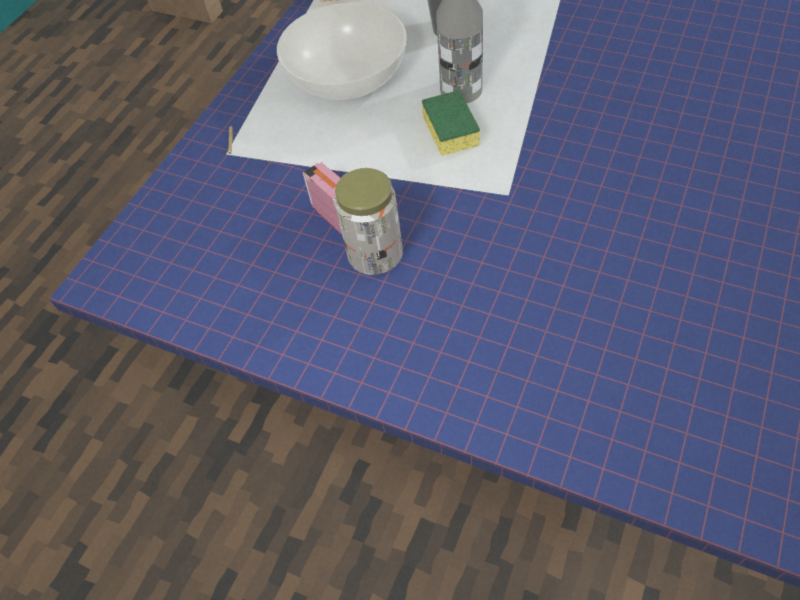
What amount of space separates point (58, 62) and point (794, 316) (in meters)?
2.68

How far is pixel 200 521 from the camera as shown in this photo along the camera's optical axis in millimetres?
1652

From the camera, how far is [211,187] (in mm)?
1031

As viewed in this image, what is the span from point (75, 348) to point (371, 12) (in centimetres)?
129.5

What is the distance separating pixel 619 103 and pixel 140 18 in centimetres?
232.9

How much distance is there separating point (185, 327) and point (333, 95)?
40.3 cm

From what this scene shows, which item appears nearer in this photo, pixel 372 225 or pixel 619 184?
pixel 372 225

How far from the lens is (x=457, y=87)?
105.9cm

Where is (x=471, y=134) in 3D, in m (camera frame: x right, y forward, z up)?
(0.099, 1.008, 0.229)

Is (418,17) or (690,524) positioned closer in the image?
(690,524)

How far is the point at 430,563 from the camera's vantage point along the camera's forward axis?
1556 millimetres

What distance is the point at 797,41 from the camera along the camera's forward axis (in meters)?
1.10

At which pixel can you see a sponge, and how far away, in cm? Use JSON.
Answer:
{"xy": [450, 122], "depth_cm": 101.5}

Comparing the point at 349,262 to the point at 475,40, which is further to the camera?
the point at 475,40

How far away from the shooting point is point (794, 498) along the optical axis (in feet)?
2.35

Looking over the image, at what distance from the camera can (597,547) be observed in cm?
154.5

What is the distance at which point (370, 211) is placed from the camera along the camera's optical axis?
0.82m

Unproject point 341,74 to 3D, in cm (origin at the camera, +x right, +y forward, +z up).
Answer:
(-9.1, 114.1, 35.3)
